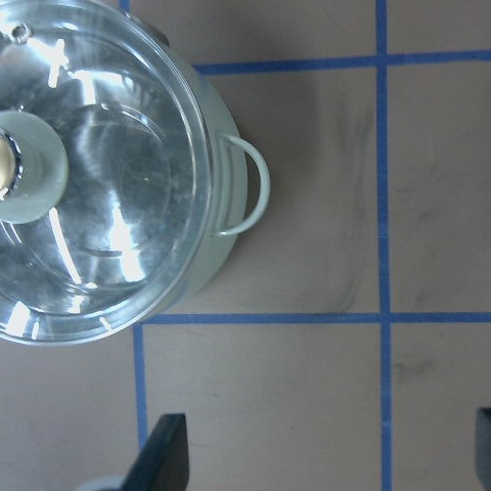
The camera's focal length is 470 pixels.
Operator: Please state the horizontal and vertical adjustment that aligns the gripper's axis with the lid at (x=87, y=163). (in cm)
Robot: Shift it 18.1 centimetres left and 10.4 centimetres up.
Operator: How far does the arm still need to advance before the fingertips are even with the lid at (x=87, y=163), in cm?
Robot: That'd be 23.9 centimetres.
